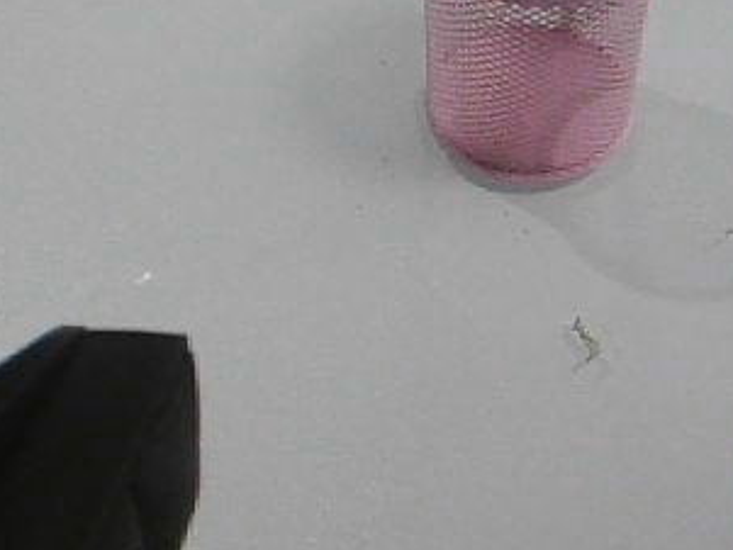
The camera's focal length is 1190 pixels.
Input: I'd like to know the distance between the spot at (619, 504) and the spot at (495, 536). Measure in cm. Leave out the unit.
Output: 3.9
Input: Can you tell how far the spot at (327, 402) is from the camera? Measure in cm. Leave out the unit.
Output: 39.6
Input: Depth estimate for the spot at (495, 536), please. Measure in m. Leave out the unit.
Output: 0.366
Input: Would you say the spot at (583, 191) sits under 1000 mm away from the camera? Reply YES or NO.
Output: YES.
